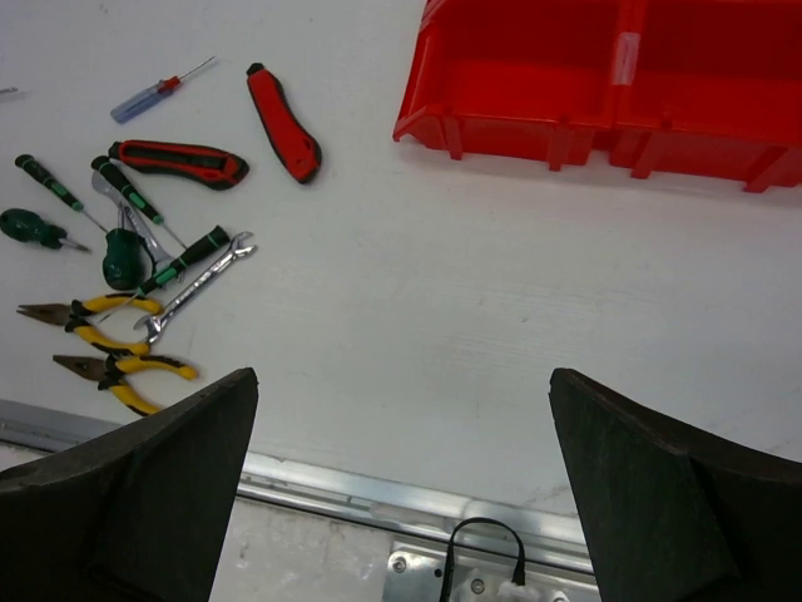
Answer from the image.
If the photo were rotated 180 degrees, would the green-handled screwdriver at (x=20, y=225) be to the left or right of the blue-handled screwdriver at (x=159, y=90)? right
For a loop over y counting down from height-1 in top-left-origin pixel coordinates, which is reached first, the green-handled screwdriver at (x=20, y=225) or the blue-handled screwdriver at (x=159, y=90)? the green-handled screwdriver
From the camera's view, the blue-handled screwdriver at (x=159, y=90) is not on which side of the green-handled screwdriver at (x=20, y=225): left or right? left
With a gradient filter shading the lower part of the frame, which of the green-handled screwdriver at (x=20, y=225) or the blue-handled screwdriver at (x=159, y=90) receives heavier shading? the green-handled screwdriver
